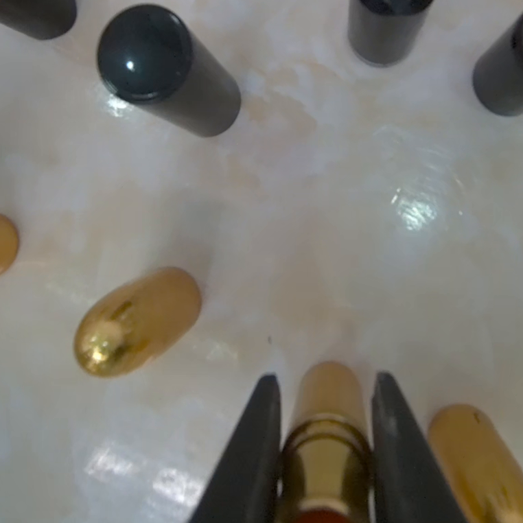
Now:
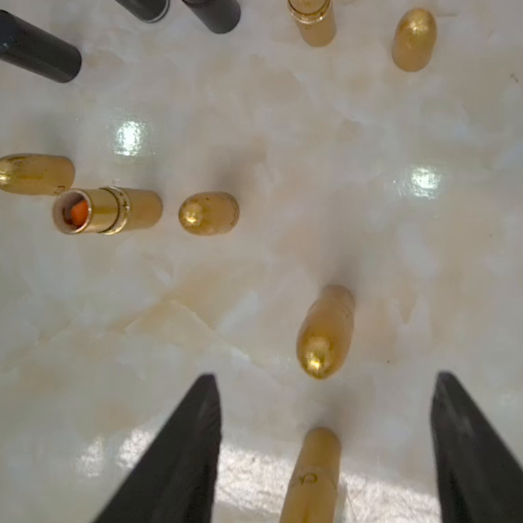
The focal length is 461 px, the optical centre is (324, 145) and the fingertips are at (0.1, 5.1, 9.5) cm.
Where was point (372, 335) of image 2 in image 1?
out of view
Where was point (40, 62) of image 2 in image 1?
[188, 112]
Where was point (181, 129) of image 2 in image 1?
[410, 272]
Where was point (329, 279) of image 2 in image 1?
out of view
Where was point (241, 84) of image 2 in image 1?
out of view
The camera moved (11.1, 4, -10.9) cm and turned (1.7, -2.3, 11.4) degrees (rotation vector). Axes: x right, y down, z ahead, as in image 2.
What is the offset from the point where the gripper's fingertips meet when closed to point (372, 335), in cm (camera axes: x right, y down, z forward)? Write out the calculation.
Match in image 1: out of view, so can't triangulate
Estimated depth ~ 21.7 cm
Right of the camera ~ 2.3 cm
Down from the camera ~ 8.3 cm
Offset = (right, down, depth) - fingertips = (2.3, 8.3, 21.7) - (0.1, 5.1, 9.5) = (2.2, 3.2, 12.2) cm
If I closed now, would that point be between the fingertips? no
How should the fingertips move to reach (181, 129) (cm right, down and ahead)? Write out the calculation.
Match in image 1: (410, 272)
Lens distortion: small
With the camera's turn undone = (410, 272) rotated by (-1.7, 2.3, -11.4) degrees = (455, 266)
Shift in x = 455 - 181 = 274 px
Pixels from centre = 455 - 324 = 131 px
Depth = (focal length * move right - pixels from centre * move ahead) / shift = (461 * 11.1 - 131 * (-10.9)) / 274 = (5117.1 - (-1427.9)) / 274 = 6545 / 274 = 23.9 cm
Right of the camera = (x - centre x) * depth / focal length = (181 - 324) * 23.9 / 461 = -7.4 cm
Down from the camera = (y - centre y) * depth / focal length = (129 - 145) * 23.9 / 461 = -0.8 cm
Offset = (right, down, depth) - fingertips = (-7.4, -0.8, 23.9) - (0.1, 5.1, 9.5) = (-7.5, -5.9, 14.4) cm
If I closed now, would that point be between the fingertips? no
